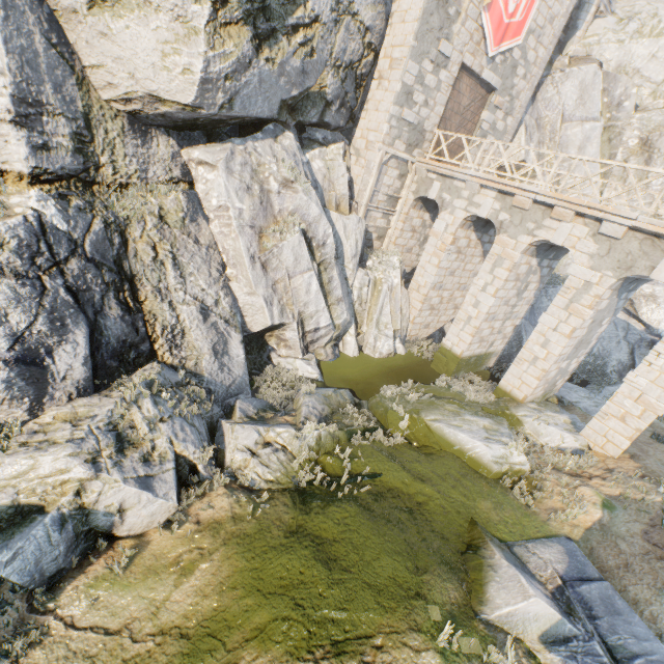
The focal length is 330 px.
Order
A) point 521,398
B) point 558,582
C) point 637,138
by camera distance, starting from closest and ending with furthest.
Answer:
point 558,582
point 521,398
point 637,138

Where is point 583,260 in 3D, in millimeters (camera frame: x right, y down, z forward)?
(8265, -2335, 10906)

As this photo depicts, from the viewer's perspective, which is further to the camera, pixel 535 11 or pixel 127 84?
pixel 535 11

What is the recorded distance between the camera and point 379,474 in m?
8.55

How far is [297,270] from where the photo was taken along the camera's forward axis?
12.1 m

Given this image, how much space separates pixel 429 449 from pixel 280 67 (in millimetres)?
12713

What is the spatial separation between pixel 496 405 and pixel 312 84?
44.7 feet

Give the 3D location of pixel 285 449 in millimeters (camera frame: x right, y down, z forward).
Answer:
(-1182, 3015, 8500)

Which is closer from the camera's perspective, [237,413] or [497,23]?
[237,413]

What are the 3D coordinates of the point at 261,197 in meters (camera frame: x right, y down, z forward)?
(-2.44, -4.67, 11.55)

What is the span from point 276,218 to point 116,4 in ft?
21.2

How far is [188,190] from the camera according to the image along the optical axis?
1063cm

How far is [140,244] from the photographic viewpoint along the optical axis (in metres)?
9.27

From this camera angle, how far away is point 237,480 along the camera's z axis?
793 centimetres

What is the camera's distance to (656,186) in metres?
20.9

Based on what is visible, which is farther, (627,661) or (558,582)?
(558,582)

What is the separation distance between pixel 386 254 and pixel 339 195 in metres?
3.77

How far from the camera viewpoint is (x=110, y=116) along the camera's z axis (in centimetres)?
912

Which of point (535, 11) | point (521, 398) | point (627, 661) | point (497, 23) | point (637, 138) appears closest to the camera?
point (627, 661)

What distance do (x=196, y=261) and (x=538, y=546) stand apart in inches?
459

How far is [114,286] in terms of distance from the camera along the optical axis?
27.8 feet

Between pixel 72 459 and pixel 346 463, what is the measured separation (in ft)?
18.9

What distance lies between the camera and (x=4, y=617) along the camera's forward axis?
5258 millimetres
